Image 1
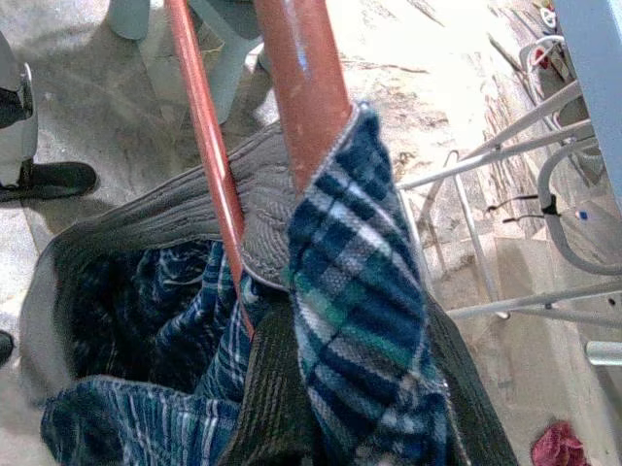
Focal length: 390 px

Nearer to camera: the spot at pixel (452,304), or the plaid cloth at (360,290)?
The plaid cloth at (360,290).
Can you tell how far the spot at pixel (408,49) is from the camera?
50.3 in.
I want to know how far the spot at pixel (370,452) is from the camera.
2.1 in.
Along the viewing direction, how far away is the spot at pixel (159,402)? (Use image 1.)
4.3 in.
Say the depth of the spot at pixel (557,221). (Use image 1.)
31.8 in.
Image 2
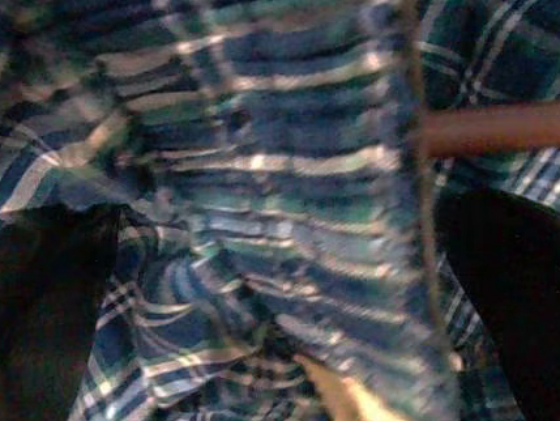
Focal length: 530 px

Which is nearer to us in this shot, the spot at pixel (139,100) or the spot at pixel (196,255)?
The spot at pixel (139,100).
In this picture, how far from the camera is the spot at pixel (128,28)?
2.4 in.
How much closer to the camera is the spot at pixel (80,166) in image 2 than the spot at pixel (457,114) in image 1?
48.9 in.
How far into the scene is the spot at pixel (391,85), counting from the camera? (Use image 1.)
47.3 in.
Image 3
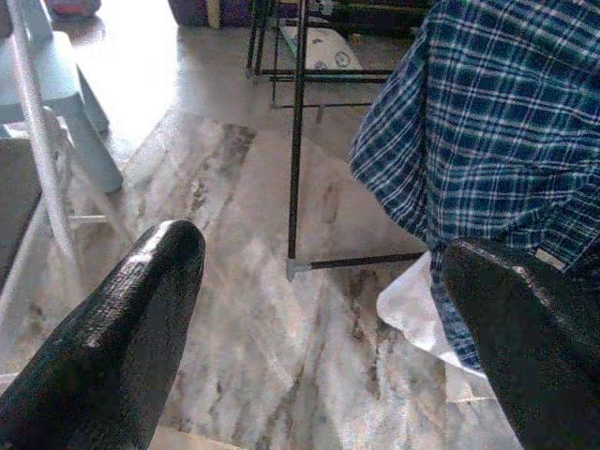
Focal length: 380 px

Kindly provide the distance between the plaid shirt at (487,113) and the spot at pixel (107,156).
34.1 in.
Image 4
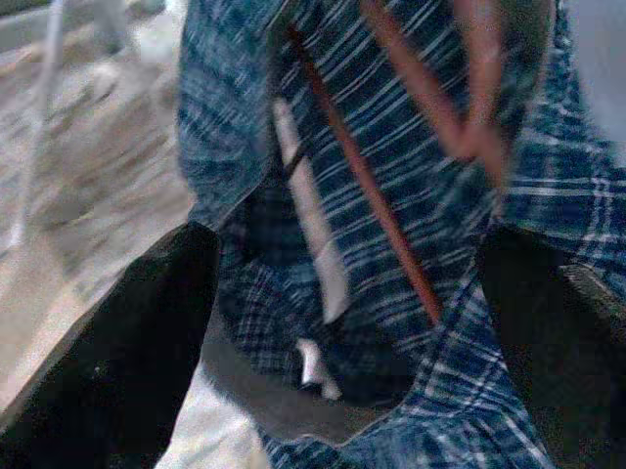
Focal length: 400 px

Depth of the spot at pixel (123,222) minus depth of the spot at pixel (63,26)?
10.8 in.
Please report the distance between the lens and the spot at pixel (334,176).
7.6 in.
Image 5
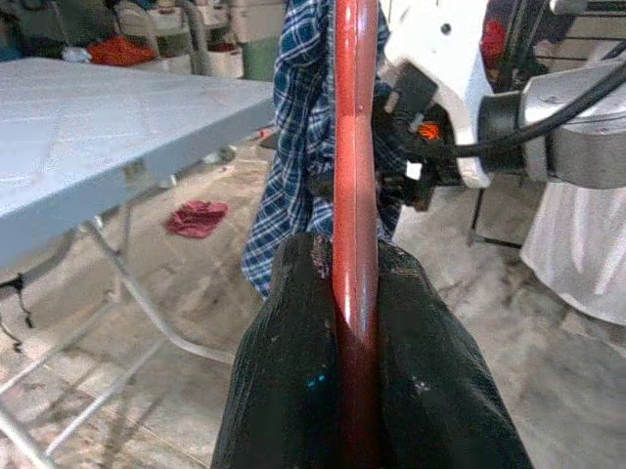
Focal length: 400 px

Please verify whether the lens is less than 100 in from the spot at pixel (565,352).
Yes.
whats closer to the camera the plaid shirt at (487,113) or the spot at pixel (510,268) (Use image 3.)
The spot at pixel (510,268).
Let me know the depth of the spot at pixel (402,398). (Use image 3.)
30.5 in.
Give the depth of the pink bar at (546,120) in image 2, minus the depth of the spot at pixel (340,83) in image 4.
-3.7 in.
